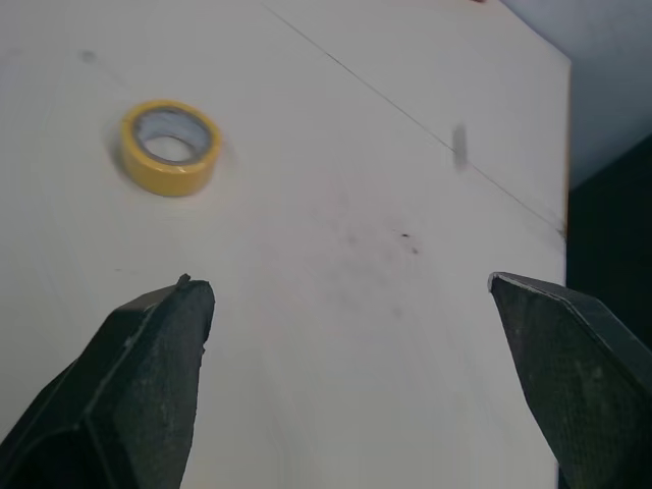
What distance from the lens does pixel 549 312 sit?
75mm

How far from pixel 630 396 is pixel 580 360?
0.033 ft

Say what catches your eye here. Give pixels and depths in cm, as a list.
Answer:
- tape roll (169, 147): 20.0 cm

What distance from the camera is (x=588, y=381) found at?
65 millimetres

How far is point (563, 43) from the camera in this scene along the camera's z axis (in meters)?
0.571

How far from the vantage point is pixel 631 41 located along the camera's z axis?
53.8cm

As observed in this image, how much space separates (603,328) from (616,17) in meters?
0.661

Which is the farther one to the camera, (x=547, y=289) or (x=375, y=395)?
(x=375, y=395)

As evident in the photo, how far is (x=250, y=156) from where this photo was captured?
229 mm

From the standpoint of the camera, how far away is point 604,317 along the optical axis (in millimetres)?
66

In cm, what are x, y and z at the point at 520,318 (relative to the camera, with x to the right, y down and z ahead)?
(4.2, 1.6, 8.7)

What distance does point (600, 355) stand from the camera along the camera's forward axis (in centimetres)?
6.2

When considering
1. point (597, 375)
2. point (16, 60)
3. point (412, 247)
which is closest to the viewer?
point (597, 375)

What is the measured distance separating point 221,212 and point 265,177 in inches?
1.45

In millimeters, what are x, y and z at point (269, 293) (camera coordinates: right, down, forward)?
(-28, 23, 193)

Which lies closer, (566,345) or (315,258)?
(566,345)

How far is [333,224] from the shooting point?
0.234m

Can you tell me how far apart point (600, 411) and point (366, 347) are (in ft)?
0.476
